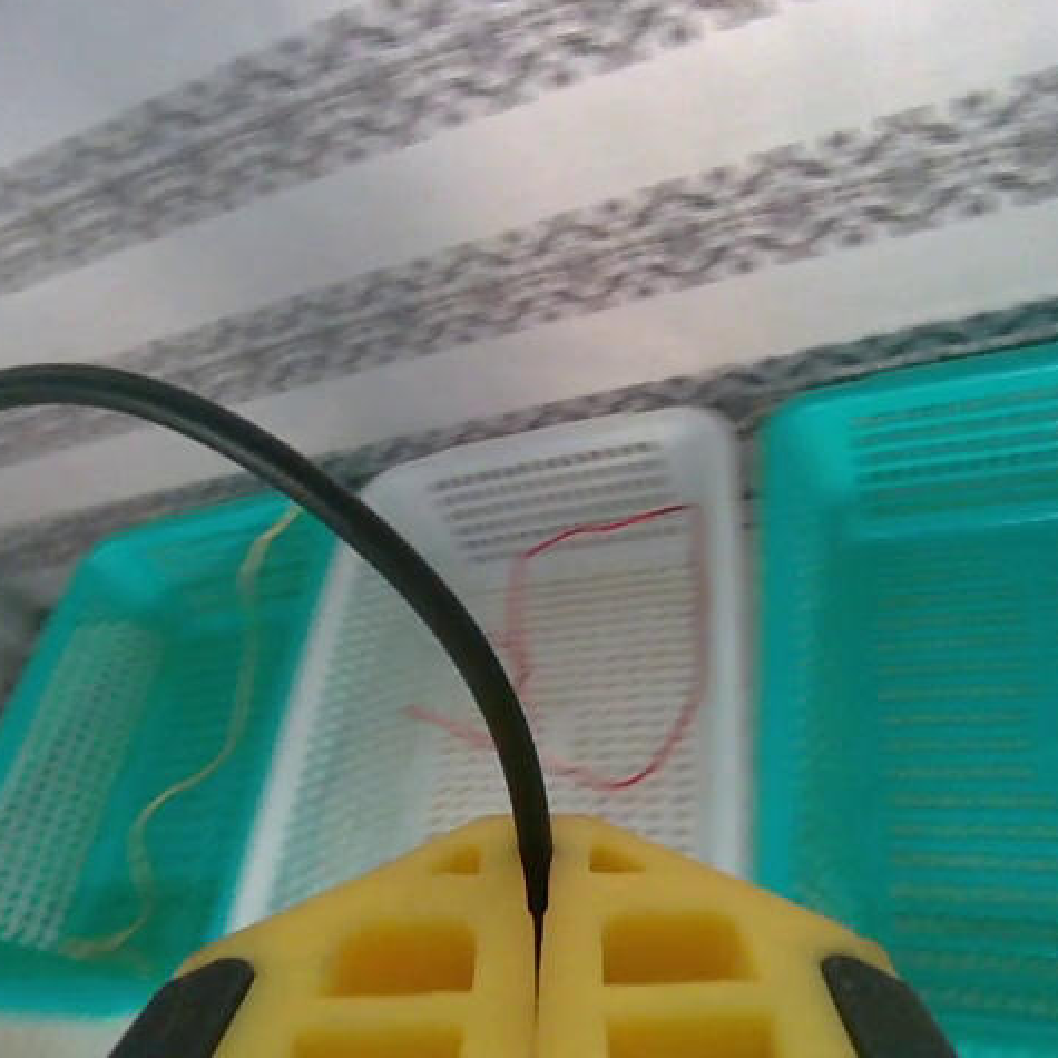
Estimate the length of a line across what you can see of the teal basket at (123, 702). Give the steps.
Actual size ≈ 34.8 cm
Edge pixels: (24, 1009), (261, 498)
Size in pixels = √((261 − 24)² + (1009 − 498)²) = 563 px
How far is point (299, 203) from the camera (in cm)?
49.8
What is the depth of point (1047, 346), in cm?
46.2
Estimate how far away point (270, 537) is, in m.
0.666
